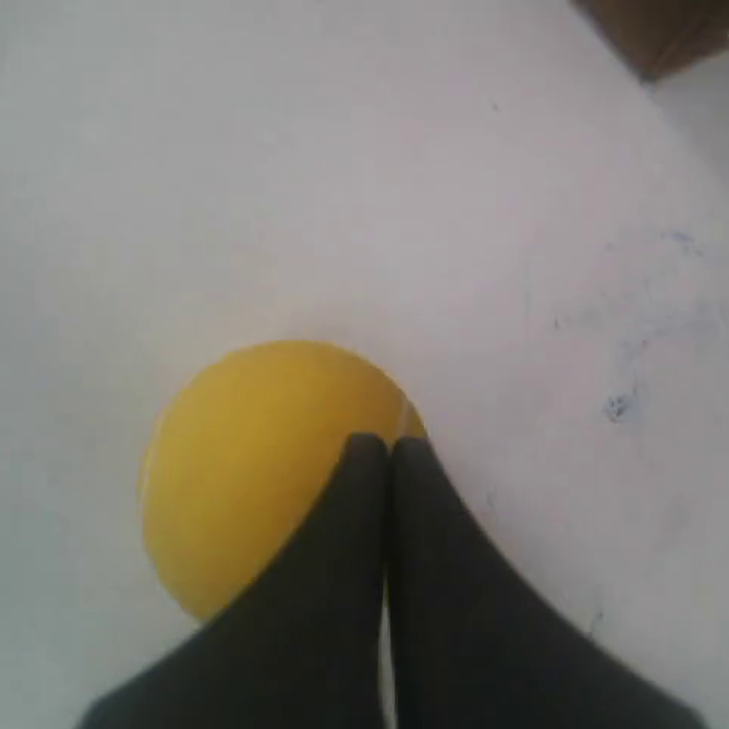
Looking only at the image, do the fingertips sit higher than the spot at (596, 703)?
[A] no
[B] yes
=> B
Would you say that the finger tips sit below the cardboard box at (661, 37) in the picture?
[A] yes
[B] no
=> A
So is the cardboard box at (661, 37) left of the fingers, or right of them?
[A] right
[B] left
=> A
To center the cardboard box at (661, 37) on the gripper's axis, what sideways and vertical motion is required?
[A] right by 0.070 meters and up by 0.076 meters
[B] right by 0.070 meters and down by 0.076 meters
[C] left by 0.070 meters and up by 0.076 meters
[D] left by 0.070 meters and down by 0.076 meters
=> A
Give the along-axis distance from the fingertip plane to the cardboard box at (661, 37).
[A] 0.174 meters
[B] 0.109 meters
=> B
